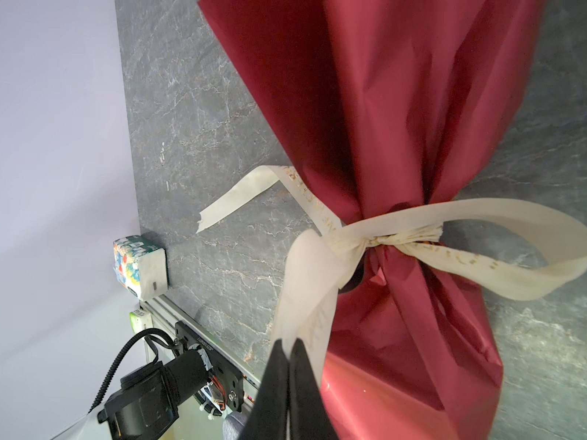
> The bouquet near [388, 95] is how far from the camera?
11.1cm
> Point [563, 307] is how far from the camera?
14.8cm
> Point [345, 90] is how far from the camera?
11.7cm
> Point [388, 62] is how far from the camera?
10.5cm
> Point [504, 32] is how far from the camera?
10.3cm
